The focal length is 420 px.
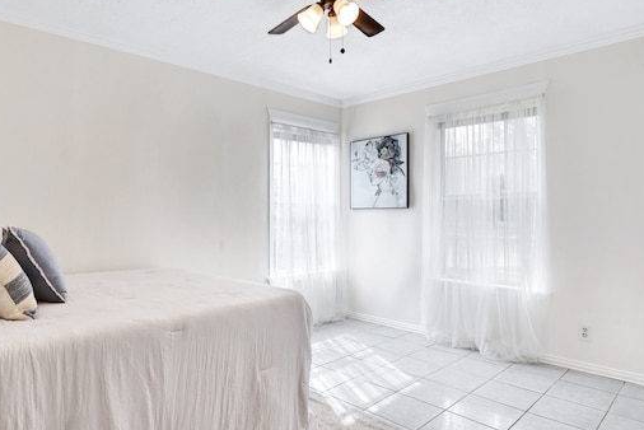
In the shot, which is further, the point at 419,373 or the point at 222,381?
the point at 419,373

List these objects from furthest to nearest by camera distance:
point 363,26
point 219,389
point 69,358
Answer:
point 363,26, point 219,389, point 69,358

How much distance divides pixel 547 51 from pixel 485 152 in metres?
0.90

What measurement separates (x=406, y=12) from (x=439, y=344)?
2.89 metres

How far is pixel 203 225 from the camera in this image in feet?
12.0

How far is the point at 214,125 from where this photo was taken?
374 centimetres

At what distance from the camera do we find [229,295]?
84.4 inches

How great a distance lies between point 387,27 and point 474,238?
2.02 m

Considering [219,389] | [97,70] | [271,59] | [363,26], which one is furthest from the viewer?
[271,59]

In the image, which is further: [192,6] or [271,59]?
[271,59]

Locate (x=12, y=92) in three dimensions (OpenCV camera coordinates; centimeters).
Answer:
(-202, -80, 263)

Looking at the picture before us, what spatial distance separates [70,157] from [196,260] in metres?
1.28

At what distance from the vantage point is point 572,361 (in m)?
3.50

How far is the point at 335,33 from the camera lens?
2.45m

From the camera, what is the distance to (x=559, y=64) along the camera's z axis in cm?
354

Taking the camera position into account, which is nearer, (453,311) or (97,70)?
(97,70)

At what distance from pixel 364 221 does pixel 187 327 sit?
3292 millimetres

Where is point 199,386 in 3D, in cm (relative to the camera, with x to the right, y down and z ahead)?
(-52, 72, 176)

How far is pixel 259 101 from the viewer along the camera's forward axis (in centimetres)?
412

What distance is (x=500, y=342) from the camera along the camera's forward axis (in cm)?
375

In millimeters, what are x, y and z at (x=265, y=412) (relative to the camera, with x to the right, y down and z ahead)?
(-269, 925, 1975)

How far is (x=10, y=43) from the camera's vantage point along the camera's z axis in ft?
8.62

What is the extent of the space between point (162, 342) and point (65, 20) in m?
2.40
